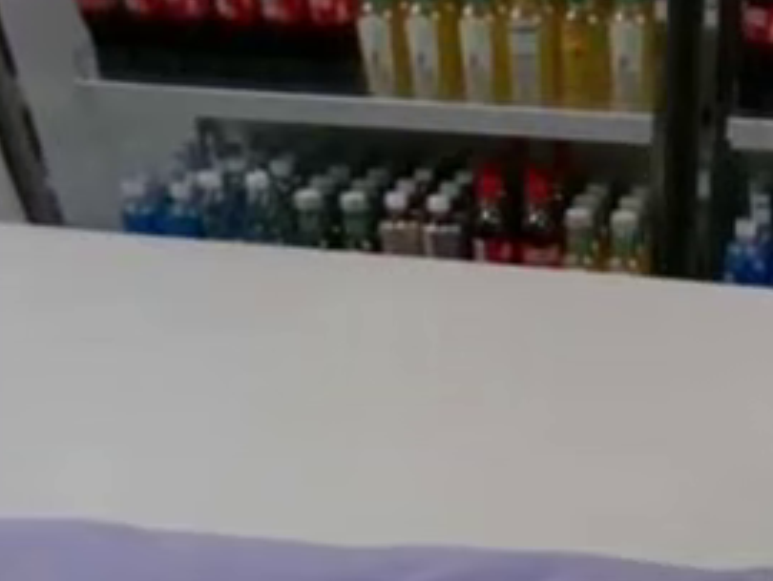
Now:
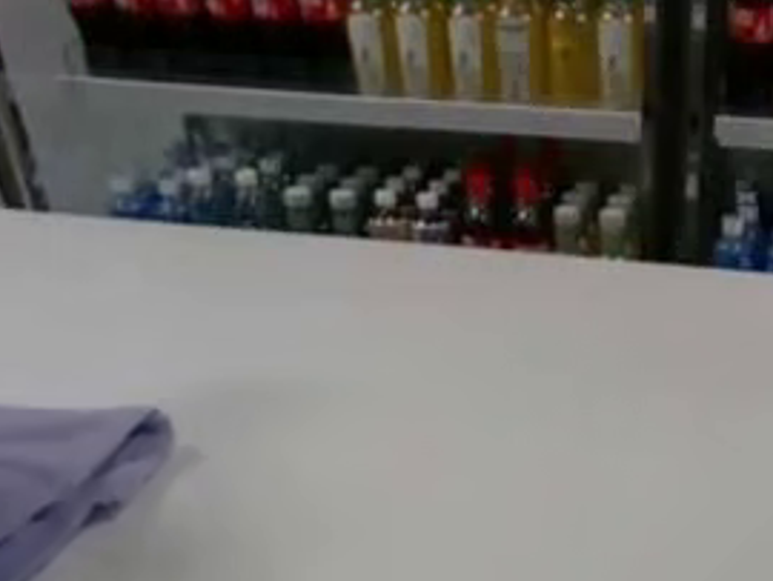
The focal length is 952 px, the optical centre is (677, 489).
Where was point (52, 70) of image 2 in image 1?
[64, 74]
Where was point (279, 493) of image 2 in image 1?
[273, 528]
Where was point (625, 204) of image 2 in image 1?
[637, 206]
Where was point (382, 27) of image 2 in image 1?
[392, 28]
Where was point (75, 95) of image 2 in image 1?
[87, 99]
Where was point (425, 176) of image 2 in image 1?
[436, 178]
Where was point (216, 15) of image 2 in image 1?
[225, 18]
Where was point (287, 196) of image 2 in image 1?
[298, 198]
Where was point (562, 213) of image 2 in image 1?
[574, 215]
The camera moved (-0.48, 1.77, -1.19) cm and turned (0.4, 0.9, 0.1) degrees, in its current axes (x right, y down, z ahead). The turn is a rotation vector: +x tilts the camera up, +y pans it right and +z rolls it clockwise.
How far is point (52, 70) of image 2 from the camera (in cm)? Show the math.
Match in image 1: (64, 74)
Lens distortion: small
Corrected for the turn = (64, 74) rotated by (-0.4, -0.9, -0.1) degrees = (44, 79)
Parallax in y = 79 - 70 = 9 px, too small to triangulate
Estimated depth ≈ 139.5 cm
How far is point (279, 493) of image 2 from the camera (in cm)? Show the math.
Match in image 1: (273, 528)
Lens distortion: small
Corrected for the turn = (273, 528) rotated by (-0.4, -0.9, -0.1) degrees = (255, 536)
Parallax in y = 536 - 493 = 43 px
Pixels from centre = 536 - 489 = 47 px
Depth = (focal length × move down - pixels from centre × move ahead) / parallax = (952 × 1.77 - 47 × (-1.19)) / 43 = (1685.04 - (-55.93)) / 43 = 1740.97 / 43 = 40.5 cm
